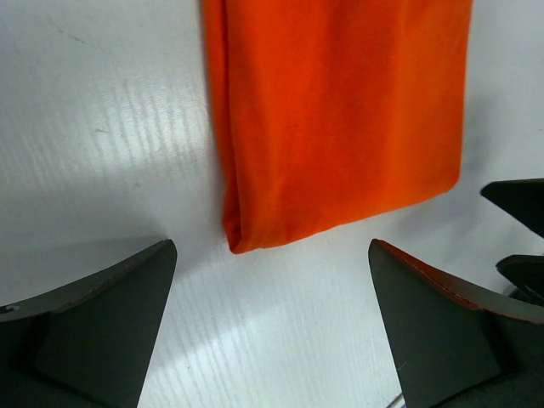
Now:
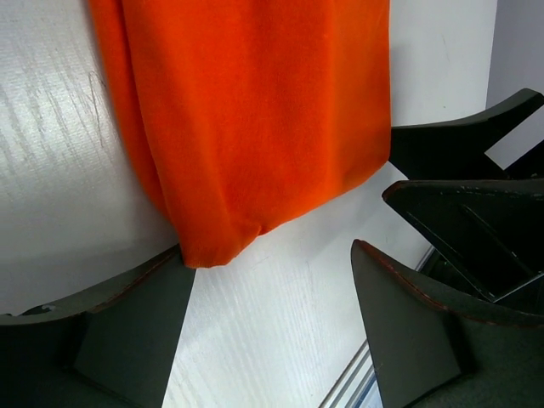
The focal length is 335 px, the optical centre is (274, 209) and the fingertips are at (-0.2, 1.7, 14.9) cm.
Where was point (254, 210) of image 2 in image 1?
[314, 206]
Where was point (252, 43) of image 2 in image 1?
[326, 63]
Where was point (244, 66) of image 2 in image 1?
[317, 82]
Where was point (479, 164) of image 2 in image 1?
out of view
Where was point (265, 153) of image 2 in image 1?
[329, 158]
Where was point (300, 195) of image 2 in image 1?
[359, 199]
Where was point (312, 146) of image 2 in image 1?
[374, 155]
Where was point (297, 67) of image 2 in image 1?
[364, 84]
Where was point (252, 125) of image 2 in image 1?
[320, 132]
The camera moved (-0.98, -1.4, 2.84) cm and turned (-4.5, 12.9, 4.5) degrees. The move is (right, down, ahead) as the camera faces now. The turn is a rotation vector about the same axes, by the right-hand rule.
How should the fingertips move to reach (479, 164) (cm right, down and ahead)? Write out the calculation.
Match in image 1: out of view, so can't triangulate
Estimated depth ≈ 24.4 cm
Right of the camera ≈ 15.2 cm
Down from the camera ≈ -3.3 cm
Offset = (right, down, depth) - fingertips = (15.2, -3.3, 24.4) - (-0.2, 1.7, 14.9) = (15.4, -5.0, 9.5) cm
Would the fingertips close on that exact spot? no
